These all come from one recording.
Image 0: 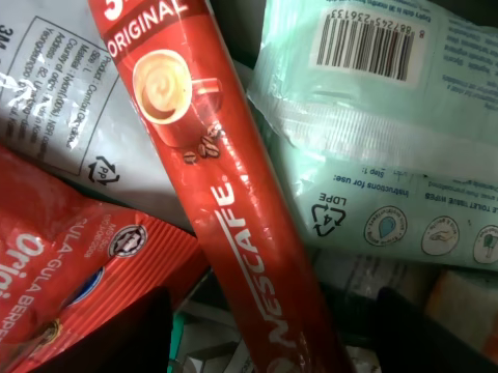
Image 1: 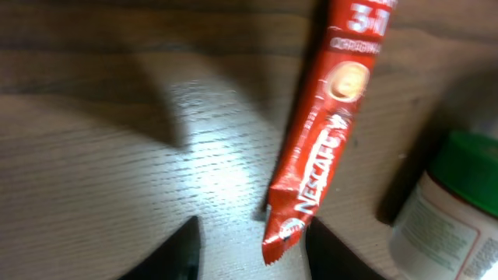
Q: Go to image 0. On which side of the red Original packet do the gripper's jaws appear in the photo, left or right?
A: right
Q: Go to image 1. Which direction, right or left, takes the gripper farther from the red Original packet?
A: left
